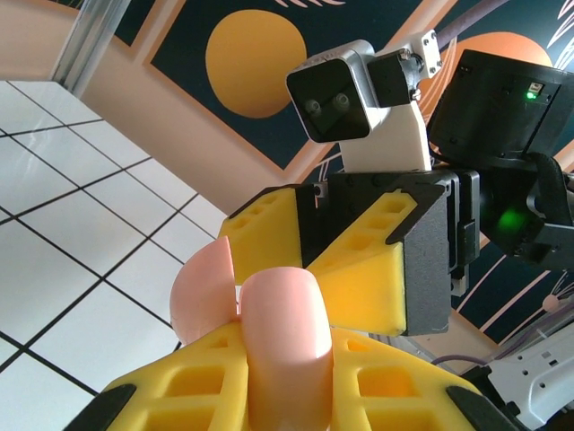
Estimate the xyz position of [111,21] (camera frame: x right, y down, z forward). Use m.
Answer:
(-0.298, -0.337, 0.602)

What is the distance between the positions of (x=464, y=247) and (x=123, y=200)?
1.407 ft

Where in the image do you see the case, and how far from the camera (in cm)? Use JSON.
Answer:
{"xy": [280, 324], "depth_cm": 7.5}

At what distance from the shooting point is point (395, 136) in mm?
182

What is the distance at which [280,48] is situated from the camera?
60.1 cm

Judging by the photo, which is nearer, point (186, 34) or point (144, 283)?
point (144, 283)

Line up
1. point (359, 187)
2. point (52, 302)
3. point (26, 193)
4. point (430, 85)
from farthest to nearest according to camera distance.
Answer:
point (430, 85), point (26, 193), point (52, 302), point (359, 187)

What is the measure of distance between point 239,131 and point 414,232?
57.3cm

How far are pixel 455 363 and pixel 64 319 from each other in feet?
2.51

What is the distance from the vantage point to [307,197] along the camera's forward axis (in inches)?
7.90

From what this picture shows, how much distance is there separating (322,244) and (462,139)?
108 millimetres

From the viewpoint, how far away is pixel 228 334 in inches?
3.26

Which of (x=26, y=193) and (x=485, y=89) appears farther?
(x=26, y=193)

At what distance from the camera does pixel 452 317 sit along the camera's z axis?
0.74 meters

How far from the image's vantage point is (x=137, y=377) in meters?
0.07

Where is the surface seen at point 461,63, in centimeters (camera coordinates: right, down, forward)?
(10.9, -9.5, 21.7)

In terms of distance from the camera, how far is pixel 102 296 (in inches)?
13.27

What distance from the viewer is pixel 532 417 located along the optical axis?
0.37 meters
